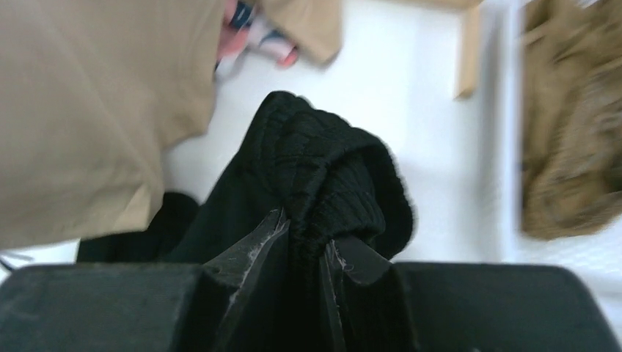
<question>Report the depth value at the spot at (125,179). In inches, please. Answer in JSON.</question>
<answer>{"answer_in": 8.9}</answer>
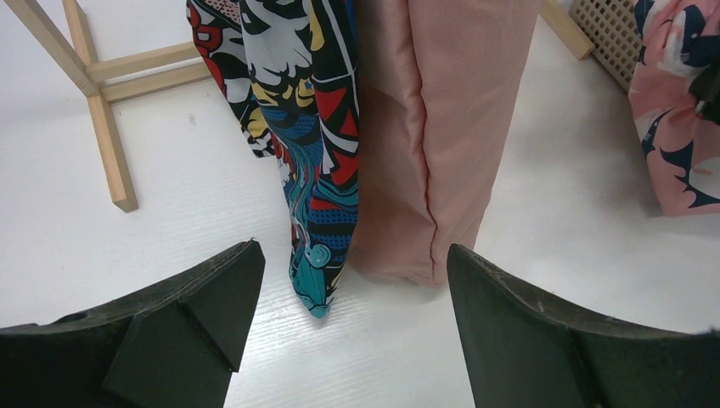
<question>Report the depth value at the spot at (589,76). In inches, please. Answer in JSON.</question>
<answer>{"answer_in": 19.6}</answer>
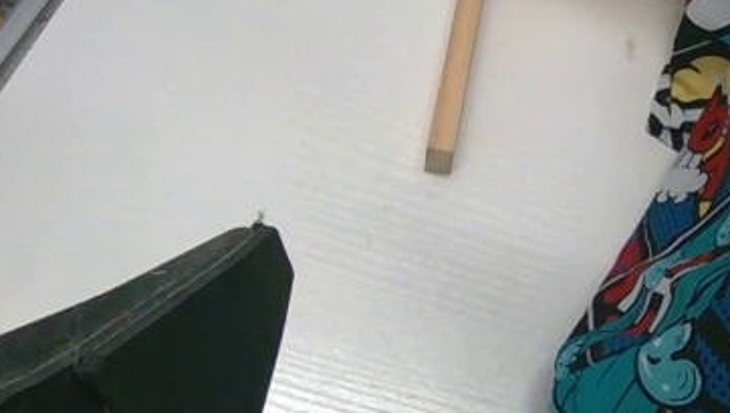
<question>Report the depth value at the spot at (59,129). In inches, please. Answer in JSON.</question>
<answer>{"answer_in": 16.4}</answer>
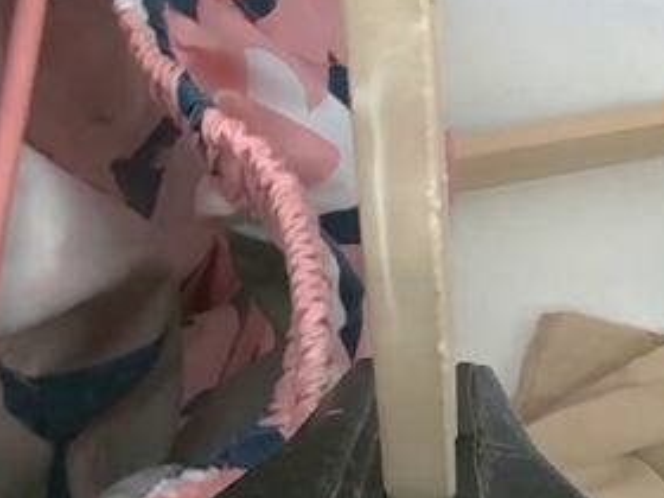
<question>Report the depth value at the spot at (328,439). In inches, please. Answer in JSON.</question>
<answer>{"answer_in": 4.2}</answer>
